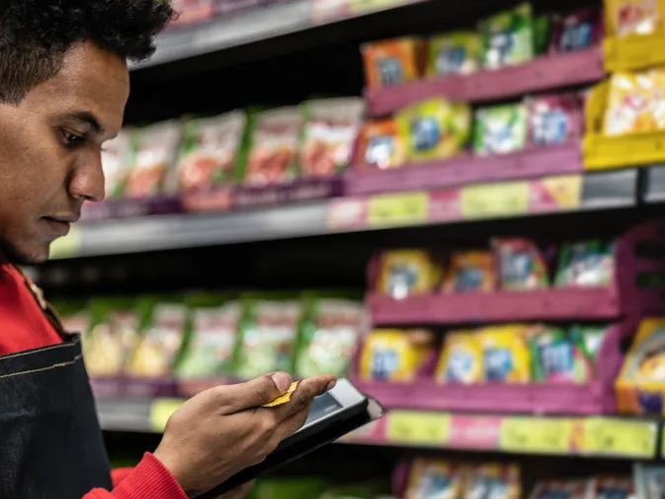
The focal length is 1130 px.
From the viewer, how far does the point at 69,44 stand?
1.13 metres

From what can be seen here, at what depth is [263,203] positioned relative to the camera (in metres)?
2.45

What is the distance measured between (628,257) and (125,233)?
1.19 m

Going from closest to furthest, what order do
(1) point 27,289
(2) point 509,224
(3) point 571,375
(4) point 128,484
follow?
1. (4) point 128,484
2. (1) point 27,289
3. (3) point 571,375
4. (2) point 509,224

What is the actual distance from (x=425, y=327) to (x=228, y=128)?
2.43 feet

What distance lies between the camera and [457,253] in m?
2.37

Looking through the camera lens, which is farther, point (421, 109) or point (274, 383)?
point (421, 109)

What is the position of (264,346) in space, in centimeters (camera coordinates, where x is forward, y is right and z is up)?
(263, -16, -23)

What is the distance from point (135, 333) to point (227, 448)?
1.90 m

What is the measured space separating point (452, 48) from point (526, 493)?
898 millimetres

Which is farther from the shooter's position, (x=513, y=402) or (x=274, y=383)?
(x=513, y=402)

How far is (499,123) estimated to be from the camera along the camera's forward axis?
221cm

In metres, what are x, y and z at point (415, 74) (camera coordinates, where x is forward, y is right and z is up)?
(2.36, 0.17, 0.36)

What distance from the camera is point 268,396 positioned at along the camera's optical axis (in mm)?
1068

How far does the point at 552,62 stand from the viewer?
82.3 inches

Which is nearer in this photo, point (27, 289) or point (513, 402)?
point (27, 289)

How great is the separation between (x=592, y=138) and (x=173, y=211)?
1.04 metres

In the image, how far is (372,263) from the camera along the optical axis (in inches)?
94.4

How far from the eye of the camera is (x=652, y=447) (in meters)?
1.87

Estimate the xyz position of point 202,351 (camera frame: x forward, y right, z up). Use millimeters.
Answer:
(2704, -311, -244)

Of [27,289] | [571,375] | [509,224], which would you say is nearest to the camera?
[27,289]

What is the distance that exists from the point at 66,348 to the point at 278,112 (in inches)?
57.9

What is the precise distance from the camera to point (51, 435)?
121cm
